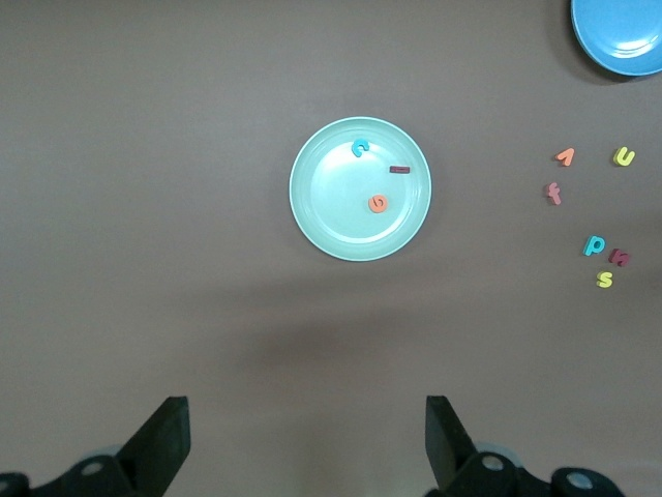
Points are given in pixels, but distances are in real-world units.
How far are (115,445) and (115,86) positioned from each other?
1.743 feet

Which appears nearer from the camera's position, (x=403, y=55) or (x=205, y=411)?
(x=403, y=55)

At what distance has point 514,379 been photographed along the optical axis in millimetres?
636

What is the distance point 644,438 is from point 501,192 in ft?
1.608

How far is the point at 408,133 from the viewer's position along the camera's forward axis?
56.9 cm

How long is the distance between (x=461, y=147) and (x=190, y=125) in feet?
1.259

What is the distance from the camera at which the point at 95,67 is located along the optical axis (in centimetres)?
53.3

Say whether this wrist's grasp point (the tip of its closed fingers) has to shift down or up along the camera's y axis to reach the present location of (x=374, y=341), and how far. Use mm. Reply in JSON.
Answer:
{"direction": "down", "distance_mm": 72}

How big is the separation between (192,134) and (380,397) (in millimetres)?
479

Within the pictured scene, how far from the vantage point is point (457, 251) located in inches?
23.61

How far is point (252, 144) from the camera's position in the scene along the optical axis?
560mm

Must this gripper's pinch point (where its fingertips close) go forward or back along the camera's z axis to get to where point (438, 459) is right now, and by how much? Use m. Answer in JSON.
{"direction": "back", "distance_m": 0.031}

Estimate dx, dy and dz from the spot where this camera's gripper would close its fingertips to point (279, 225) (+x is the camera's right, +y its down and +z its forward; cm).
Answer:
(-6.8, -10.2, 41.5)

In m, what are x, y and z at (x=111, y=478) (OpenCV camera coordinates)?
(-0.056, 0.056, 0.099)

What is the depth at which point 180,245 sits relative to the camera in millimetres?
576

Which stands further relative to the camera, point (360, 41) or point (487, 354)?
point (487, 354)

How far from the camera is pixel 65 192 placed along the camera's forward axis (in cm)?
55.5

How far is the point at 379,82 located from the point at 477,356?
438 mm

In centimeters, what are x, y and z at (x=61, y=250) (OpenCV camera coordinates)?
(-39.0, -0.4, 56.7)

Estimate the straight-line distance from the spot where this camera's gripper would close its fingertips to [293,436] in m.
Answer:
0.522

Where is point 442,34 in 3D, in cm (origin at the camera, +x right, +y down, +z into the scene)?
(14.9, -30.2, 55.1)

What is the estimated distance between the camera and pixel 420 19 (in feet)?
1.791

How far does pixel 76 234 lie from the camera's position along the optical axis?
565 mm

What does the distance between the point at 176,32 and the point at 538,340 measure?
693mm
